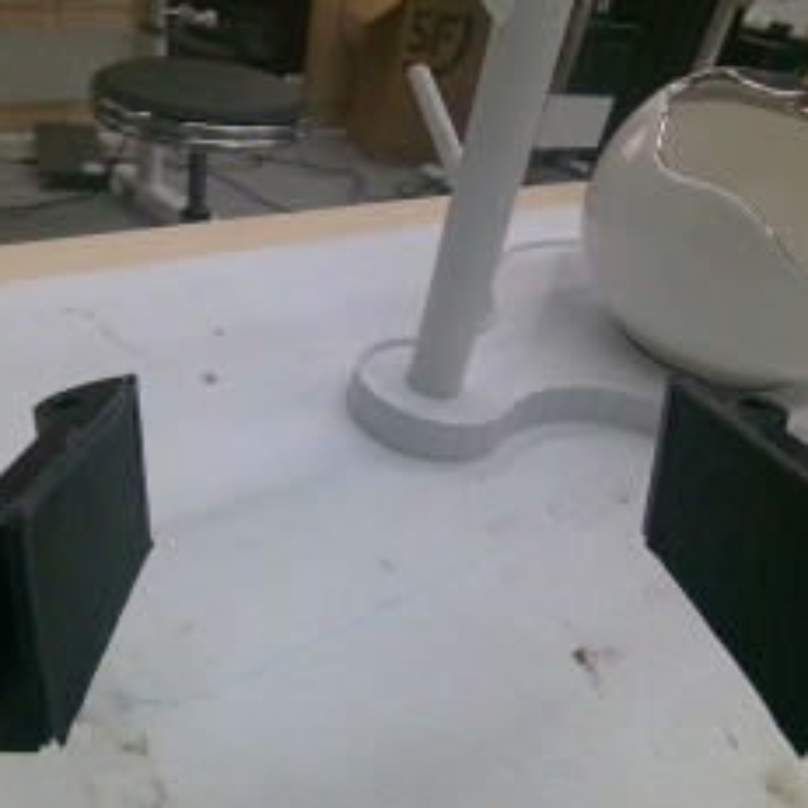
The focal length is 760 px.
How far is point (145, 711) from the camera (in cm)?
16.8
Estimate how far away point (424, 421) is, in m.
0.26
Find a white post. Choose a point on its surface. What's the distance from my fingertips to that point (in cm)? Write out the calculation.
Where the fingertips would meet: at (397, 470), depth ≈ 11.4 cm
White post: at (459, 302), depth ≈ 25.1 cm
Ahead = object depth − fingertip depth = 25.1 − 11.4 = 13.7 cm
Right of the fingertips ≈ 3.2 cm
Down from the fingertips ≈ -4.6 cm
Distance = √(ahead² + right² + down²) = √(13.7² + 3.2² + (-4.6)²) = 14.8 cm
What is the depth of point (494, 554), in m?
0.23
